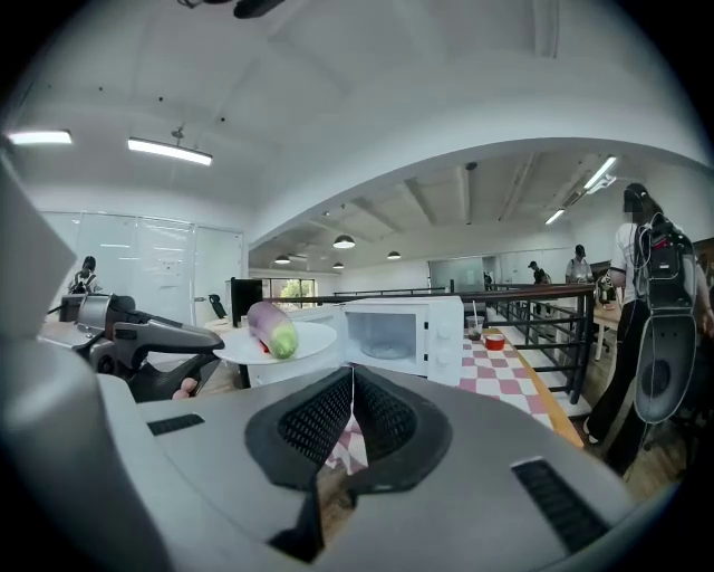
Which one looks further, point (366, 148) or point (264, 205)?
point (264, 205)

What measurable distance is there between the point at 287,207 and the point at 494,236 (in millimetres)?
5685

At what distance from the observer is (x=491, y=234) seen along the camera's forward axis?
4.319 metres

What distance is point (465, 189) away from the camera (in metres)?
3.255

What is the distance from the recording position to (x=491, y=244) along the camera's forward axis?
4346 mm

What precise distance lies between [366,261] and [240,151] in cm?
497.3

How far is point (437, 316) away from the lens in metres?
0.443

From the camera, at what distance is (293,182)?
2340 millimetres

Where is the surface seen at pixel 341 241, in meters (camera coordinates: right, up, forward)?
(-0.335, 0.902, 3.775)

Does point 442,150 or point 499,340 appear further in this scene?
point 442,150

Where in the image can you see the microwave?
(407, 330)

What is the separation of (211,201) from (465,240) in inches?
261.11

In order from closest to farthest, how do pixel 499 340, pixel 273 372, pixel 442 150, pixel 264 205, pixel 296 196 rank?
pixel 273 372 < pixel 499 340 < pixel 442 150 < pixel 296 196 < pixel 264 205

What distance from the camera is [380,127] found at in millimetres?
1497

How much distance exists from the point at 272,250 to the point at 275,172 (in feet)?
9.506

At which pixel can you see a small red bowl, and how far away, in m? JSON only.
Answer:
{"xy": [493, 342], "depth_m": 0.626}

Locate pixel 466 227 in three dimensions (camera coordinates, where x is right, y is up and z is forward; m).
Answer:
(3.537, 1.732, 4.709)

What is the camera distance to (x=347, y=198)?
189.2cm

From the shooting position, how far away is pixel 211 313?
8.023 ft
